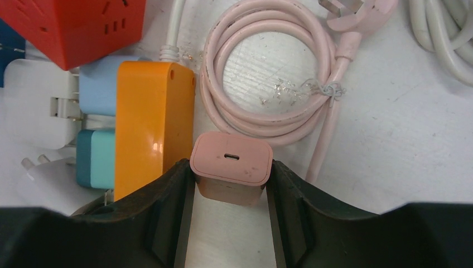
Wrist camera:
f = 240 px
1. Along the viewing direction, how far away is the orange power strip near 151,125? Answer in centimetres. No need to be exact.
Looks like 13 cm.
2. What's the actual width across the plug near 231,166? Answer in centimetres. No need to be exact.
It measures about 4 cm.
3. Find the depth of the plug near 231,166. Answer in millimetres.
That's 125 mm.
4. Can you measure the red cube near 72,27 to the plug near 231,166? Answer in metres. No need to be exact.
Looks like 0.11 m.
